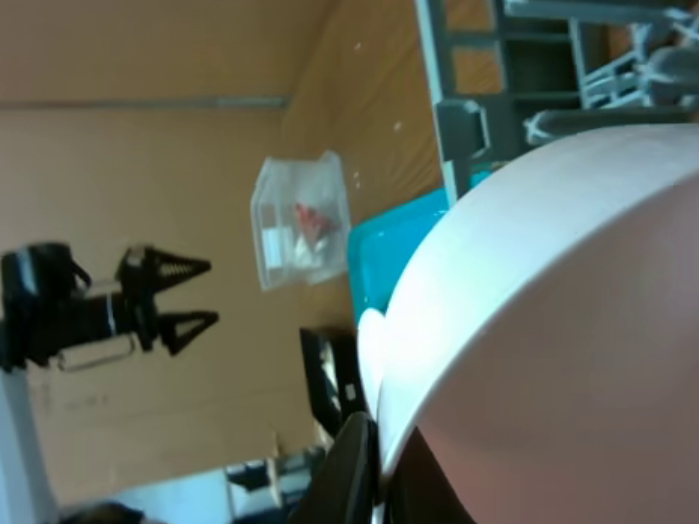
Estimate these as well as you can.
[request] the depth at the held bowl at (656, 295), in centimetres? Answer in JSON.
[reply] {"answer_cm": 13.2}
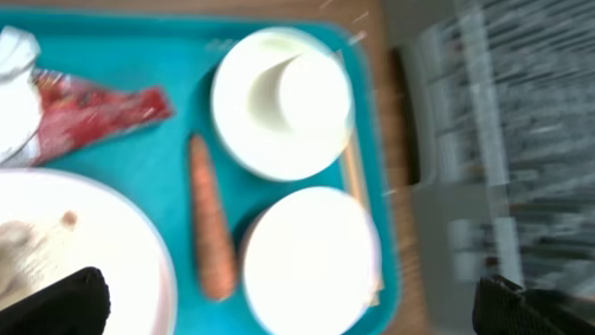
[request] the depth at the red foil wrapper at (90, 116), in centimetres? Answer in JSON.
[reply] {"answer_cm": 26.0}
